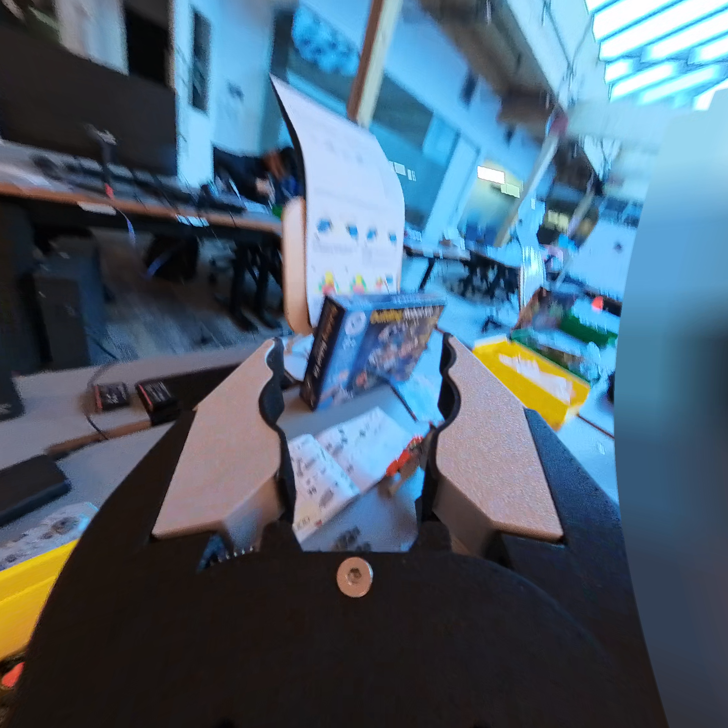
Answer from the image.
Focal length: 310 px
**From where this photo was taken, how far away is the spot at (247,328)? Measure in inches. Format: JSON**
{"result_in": 85.4}

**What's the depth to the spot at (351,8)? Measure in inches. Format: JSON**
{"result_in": 137.6}

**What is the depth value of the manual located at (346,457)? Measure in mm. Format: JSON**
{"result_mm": 512}

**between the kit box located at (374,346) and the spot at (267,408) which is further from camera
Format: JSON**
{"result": "kit box located at (374,346)"}

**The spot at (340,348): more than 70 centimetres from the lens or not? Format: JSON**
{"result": false}

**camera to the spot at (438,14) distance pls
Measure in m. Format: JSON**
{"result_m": 3.891}

